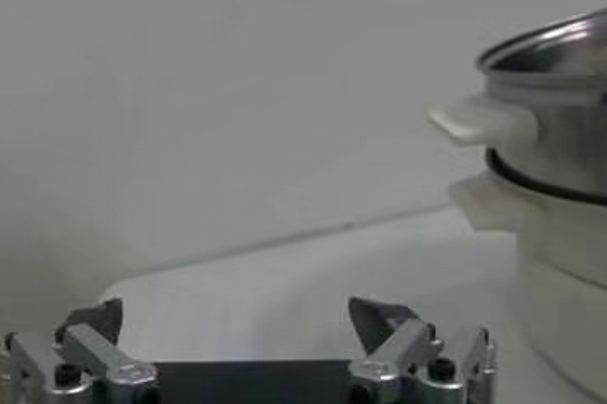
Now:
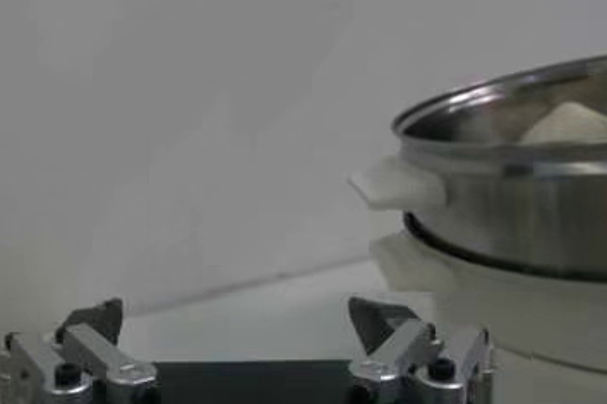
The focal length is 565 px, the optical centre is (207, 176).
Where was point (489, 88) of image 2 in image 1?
[586, 22]
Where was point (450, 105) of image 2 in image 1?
[541, 41]
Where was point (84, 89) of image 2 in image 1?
[153, 39]
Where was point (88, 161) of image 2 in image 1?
[157, 111]
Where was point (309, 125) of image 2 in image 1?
[381, 72]
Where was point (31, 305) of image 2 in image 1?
[104, 252]
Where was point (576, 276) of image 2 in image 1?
out of view
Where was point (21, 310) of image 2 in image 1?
[95, 256]
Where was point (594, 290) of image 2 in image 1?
out of view
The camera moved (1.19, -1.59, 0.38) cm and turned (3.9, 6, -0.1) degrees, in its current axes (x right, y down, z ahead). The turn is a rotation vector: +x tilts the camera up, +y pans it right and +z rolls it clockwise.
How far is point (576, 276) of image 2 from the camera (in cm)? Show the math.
Match in image 1: out of view, so can't triangulate
Depth ≈ 28.2 cm
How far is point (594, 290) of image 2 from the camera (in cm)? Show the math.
Match in image 1: out of view, so can't triangulate
Depth ≈ 27.5 cm
